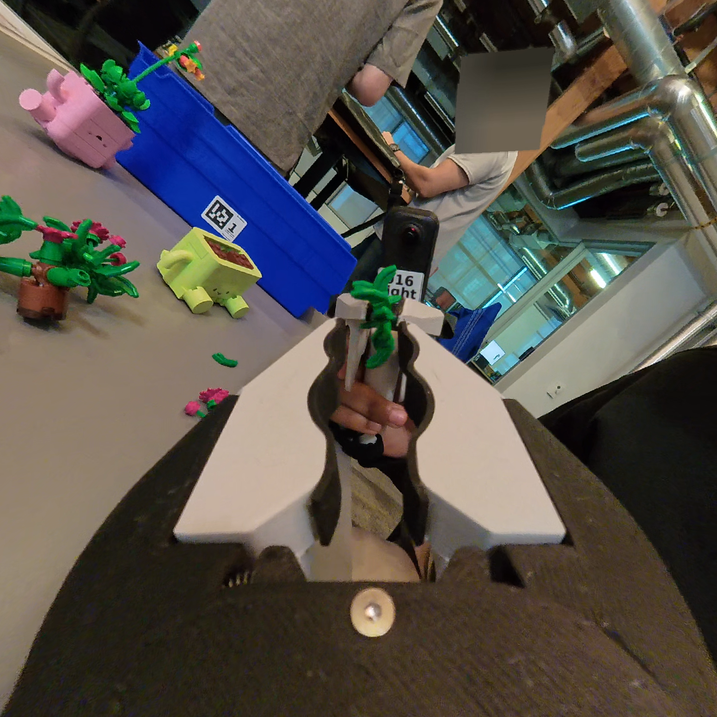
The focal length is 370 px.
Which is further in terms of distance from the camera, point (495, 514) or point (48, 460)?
point (48, 460)

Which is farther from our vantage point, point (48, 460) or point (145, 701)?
point (48, 460)

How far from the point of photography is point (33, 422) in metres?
0.135

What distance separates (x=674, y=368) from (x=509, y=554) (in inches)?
13.84

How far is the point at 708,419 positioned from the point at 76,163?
52.6 centimetres

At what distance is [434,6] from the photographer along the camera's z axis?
0.948m

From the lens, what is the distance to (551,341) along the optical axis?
3.001m

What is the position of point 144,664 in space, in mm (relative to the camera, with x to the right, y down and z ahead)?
(-26, 37, 47)

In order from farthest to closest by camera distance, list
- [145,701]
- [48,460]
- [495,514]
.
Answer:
[48,460] → [495,514] → [145,701]

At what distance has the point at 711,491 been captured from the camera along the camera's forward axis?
0.716 ft

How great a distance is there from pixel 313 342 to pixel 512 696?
0.092 m

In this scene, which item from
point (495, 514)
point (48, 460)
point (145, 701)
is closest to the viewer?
point (145, 701)

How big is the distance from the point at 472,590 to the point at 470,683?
0.035ft

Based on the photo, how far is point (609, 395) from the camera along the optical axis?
337 mm

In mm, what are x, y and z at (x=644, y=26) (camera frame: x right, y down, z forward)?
(1604, -1850, 1983)

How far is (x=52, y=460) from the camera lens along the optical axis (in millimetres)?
130

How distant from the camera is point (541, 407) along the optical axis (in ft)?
10.061

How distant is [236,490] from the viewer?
0.237 ft

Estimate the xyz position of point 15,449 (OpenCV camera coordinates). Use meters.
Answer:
(-0.108, 0.029, 0.125)

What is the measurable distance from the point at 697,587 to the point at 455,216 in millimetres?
1722

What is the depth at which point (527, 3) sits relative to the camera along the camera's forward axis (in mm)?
3038

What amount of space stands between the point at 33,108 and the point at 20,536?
1.037 feet
